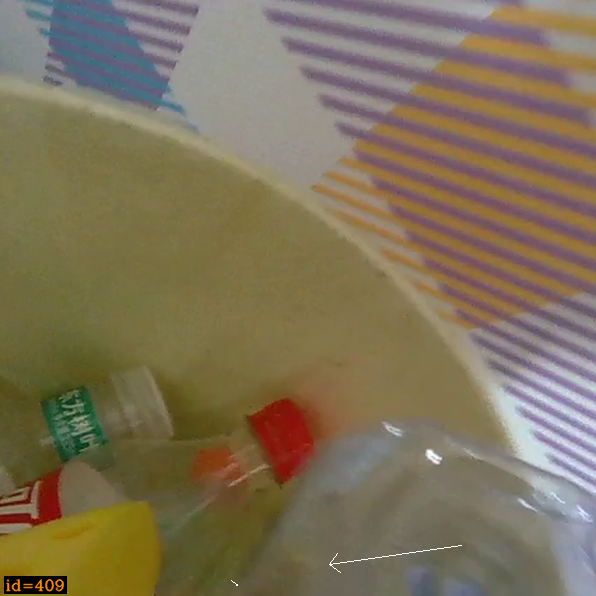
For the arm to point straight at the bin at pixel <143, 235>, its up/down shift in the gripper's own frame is 0.025 m up.
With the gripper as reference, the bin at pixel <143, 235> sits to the left.
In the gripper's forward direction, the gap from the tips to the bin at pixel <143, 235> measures 0.083 m.
